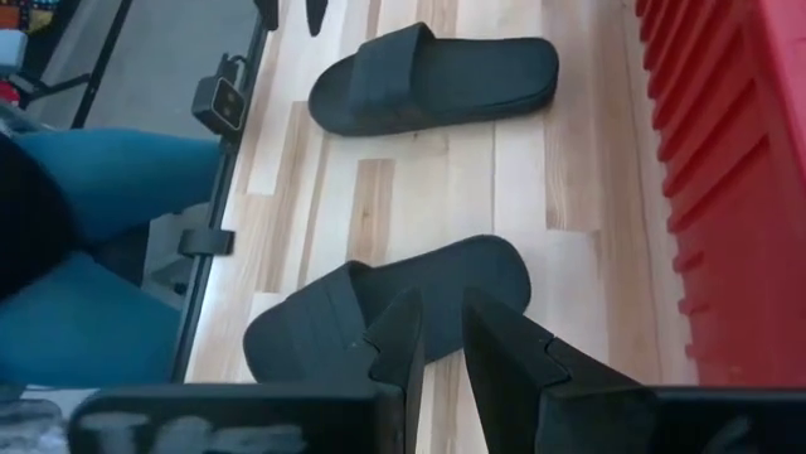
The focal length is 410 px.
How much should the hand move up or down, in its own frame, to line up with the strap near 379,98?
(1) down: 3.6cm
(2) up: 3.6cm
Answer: (2)
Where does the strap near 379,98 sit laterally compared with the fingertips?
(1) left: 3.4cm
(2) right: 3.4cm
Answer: (1)
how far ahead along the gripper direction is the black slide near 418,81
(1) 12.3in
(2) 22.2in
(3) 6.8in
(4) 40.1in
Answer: (1)
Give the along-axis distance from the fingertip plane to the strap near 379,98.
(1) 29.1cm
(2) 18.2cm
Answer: (1)
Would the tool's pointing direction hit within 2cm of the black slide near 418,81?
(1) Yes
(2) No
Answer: (2)
